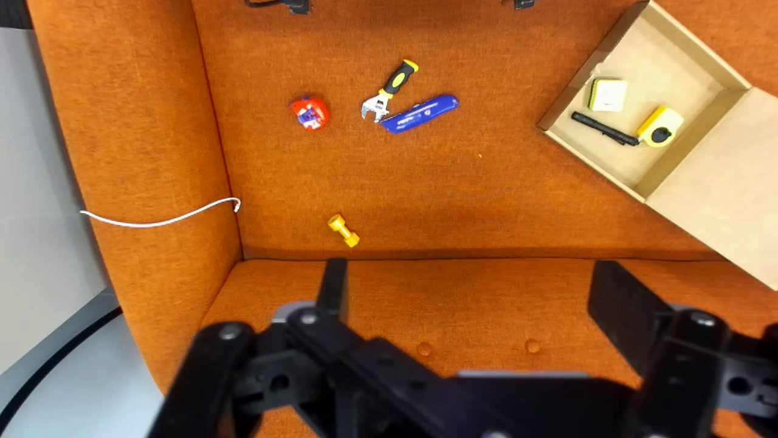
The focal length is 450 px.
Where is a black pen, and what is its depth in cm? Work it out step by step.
Location: (604, 128)
Edge pixels: (571, 115), (637, 144)
Apparent size = sqrt((637 - 571)^2 + (144 - 115)^2) = 72 px
Actual size: about 13.5 cm
Depth = focal length * actual size / apparent size = 450 * 13.5 / 72 = 84.4 cm
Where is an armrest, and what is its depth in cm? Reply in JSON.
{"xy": [134, 121], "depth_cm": 68.6}
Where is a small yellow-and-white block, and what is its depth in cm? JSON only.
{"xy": [608, 95], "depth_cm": 76.9}
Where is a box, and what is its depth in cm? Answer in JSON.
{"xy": [656, 64], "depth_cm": 77.4}
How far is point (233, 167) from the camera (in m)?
0.845
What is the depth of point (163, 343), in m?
0.834
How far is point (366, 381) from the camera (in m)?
0.087
